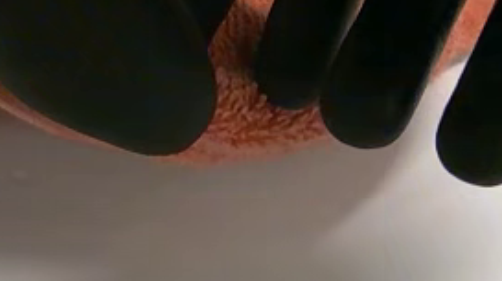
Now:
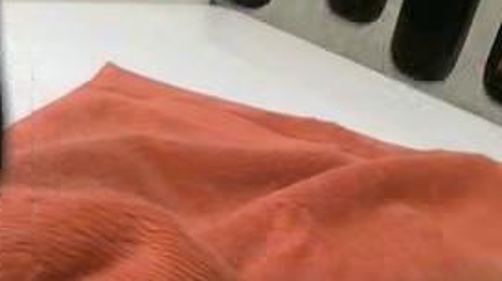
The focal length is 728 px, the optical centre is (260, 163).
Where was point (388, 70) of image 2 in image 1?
out of view
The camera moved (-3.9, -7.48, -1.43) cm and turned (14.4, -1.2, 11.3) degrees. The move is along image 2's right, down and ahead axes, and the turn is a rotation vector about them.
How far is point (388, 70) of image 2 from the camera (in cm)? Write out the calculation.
Match in image 1: out of view, so can't triangulate
Depth ~ 80.5 cm
